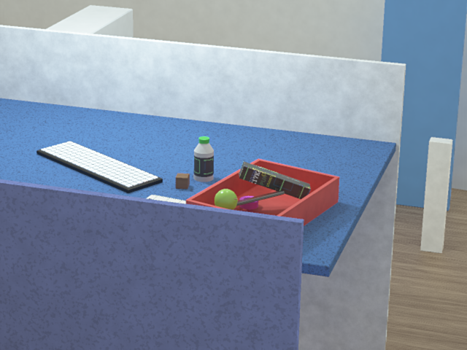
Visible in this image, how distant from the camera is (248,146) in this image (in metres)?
3.83

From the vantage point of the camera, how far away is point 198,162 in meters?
3.52

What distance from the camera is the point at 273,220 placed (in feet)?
8.54

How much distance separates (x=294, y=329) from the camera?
2678 millimetres

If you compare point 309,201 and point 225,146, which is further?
point 225,146

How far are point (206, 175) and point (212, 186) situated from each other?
0.23 metres

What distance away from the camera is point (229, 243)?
2653 millimetres

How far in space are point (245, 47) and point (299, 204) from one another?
297.9 centimetres

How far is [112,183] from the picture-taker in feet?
11.43

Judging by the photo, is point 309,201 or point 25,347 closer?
point 25,347

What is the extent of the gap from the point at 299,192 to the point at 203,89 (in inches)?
32.12

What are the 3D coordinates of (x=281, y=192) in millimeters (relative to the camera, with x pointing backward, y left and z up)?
(-3278, -128, -48)

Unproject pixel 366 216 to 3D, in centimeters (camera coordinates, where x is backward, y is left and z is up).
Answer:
(-400.8, -43.6, -13.5)

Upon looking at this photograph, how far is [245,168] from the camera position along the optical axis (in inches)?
130.16

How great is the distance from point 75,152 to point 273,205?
0.69m

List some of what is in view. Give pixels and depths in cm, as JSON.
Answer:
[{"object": "bottle", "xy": [203, 160], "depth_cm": 351.7}, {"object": "cube", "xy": [182, 181], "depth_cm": 347.6}]

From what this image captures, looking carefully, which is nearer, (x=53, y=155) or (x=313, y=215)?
(x=313, y=215)

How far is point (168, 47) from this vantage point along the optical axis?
13.148ft
